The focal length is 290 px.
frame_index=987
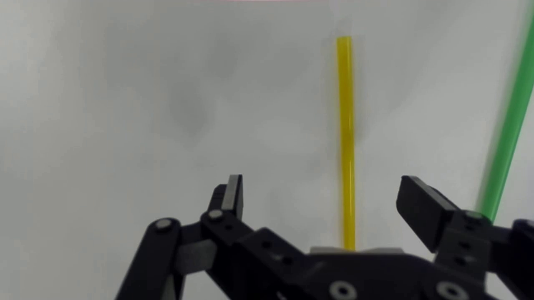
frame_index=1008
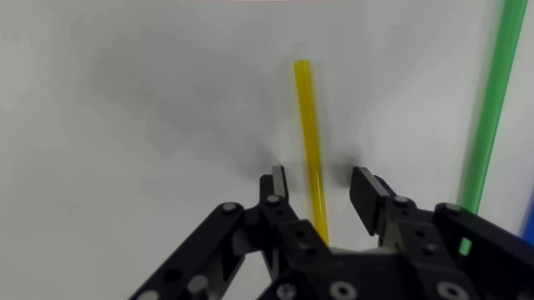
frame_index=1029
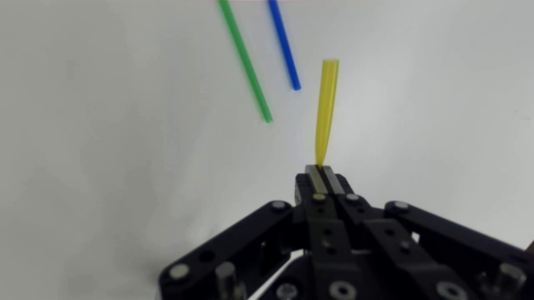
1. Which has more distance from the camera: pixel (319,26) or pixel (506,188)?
pixel (506,188)
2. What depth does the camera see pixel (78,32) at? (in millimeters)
251 millimetres
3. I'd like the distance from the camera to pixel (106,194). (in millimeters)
309 millimetres
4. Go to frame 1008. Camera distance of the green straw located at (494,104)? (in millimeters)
151 millimetres
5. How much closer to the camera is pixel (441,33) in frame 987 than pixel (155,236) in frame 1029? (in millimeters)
192 millimetres
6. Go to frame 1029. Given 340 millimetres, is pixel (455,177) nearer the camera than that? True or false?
false
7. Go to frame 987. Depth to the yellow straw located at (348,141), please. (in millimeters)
182 millimetres
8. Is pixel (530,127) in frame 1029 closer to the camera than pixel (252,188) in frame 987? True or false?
false
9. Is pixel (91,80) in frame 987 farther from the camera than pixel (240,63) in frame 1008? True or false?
true
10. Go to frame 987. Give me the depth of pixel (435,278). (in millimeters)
75 millimetres
